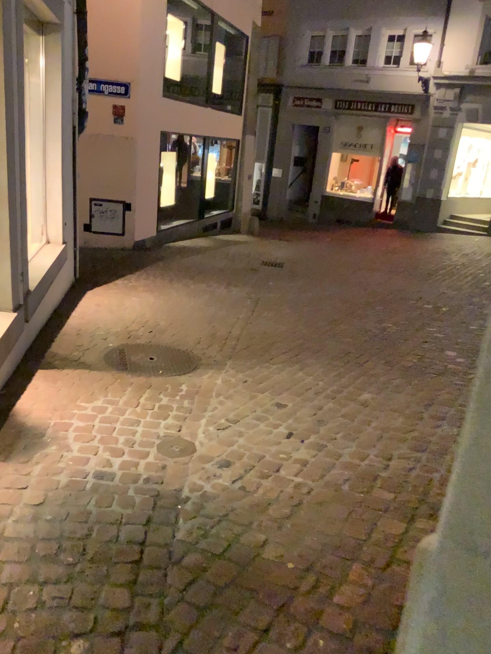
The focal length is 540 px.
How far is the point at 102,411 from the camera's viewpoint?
9.62ft

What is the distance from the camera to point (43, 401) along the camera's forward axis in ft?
9.76

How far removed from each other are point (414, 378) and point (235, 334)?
1.56 m

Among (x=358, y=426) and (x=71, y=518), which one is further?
(x=358, y=426)

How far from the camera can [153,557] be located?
187cm

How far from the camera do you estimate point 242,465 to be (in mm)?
2510

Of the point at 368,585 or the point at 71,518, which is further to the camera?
the point at 71,518

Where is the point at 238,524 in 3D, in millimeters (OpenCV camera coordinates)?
(-26, 783, 2076)

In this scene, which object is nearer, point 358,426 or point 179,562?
point 179,562

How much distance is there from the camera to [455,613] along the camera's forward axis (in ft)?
3.49

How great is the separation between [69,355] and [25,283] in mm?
573

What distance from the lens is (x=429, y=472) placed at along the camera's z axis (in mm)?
2410

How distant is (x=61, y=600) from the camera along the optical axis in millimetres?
1648

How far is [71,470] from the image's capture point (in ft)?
7.68

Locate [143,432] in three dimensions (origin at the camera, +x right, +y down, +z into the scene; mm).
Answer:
(-517, 572, 2762)

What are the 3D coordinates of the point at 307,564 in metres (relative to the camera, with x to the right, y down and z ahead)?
(0.21, 0.84, 1.85)

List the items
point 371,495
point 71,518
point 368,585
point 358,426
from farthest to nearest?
point 358,426, point 371,495, point 71,518, point 368,585

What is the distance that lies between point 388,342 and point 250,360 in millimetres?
1230

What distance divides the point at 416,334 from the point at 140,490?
3079 millimetres

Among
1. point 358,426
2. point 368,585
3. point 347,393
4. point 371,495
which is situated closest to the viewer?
point 368,585

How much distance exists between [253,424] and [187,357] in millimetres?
1130

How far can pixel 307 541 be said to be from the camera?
1965 millimetres

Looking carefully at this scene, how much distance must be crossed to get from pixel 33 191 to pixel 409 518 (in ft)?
13.3
